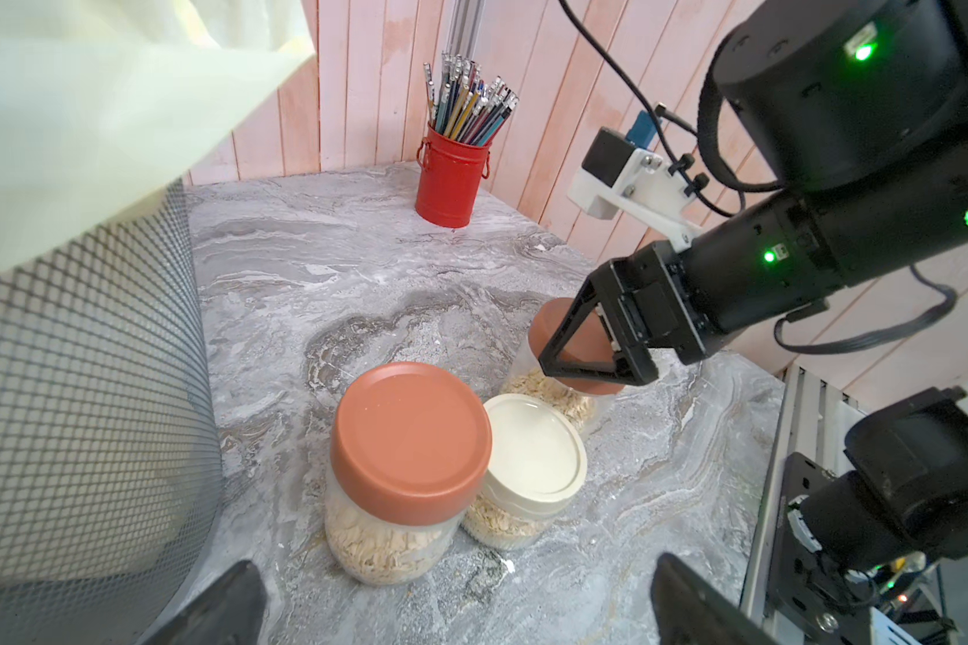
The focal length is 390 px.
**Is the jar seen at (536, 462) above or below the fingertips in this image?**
In the image, the jar seen at (536, 462) is above the fingertips.

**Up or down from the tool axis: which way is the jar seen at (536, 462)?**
It's down in the gripper's frame.

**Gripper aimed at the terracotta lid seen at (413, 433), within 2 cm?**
No.

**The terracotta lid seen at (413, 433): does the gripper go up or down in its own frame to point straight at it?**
You'd move down.

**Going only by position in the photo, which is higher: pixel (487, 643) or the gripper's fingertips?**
The gripper's fingertips are higher in the photo.

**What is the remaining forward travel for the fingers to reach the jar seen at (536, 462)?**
12.6 cm from the fingertips.

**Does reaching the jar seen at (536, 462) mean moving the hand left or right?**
Looks like right.

